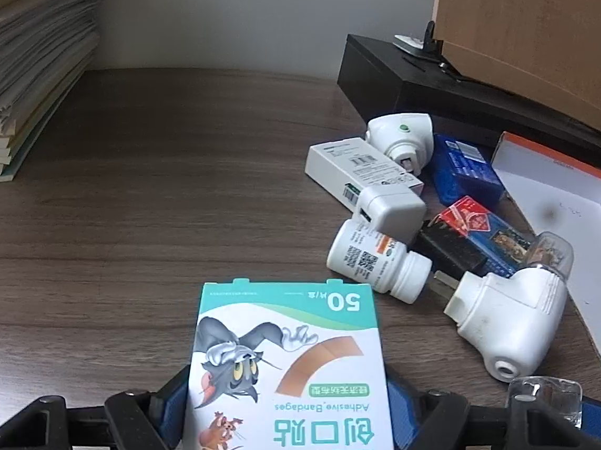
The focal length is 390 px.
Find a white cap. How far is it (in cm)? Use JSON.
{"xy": [414, 272], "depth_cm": 21.5}
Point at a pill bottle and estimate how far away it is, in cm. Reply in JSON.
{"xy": [364, 255], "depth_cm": 21.9}
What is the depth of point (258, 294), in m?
0.15
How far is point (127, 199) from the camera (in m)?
0.26
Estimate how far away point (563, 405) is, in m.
0.14
